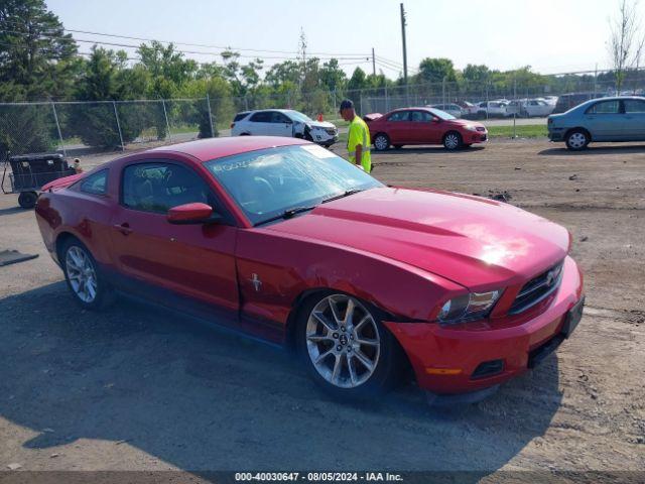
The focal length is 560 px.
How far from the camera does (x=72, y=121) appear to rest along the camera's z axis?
26.1 m

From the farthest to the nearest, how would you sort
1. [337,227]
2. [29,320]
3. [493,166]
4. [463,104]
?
[463,104], [493,166], [29,320], [337,227]

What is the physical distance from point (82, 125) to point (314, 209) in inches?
1015

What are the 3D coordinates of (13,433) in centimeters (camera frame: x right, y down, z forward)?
(-200, 123, 361)

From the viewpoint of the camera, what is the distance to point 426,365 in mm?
3131

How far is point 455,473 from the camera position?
2898 mm

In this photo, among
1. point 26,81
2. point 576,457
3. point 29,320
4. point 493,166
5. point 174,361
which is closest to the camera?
point 576,457

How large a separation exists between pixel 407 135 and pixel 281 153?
51.1 ft

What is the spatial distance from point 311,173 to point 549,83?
35.0 meters

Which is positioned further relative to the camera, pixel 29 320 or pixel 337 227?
pixel 29 320

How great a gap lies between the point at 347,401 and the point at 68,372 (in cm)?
229

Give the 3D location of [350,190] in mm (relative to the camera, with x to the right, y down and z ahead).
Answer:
(233, -436, 4691)

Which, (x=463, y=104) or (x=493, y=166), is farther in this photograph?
(x=463, y=104)

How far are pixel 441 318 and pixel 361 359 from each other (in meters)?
0.67

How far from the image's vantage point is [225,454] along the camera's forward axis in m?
3.20

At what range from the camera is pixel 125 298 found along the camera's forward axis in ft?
17.0

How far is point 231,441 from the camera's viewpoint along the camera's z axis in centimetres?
332

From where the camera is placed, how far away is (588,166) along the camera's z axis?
13094 millimetres

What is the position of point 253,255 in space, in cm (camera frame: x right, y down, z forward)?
(-47, 9, 378)

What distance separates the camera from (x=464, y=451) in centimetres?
306

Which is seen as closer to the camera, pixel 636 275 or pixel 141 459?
pixel 141 459

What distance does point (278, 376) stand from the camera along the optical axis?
4031 millimetres

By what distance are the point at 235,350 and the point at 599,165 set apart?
11.5 metres
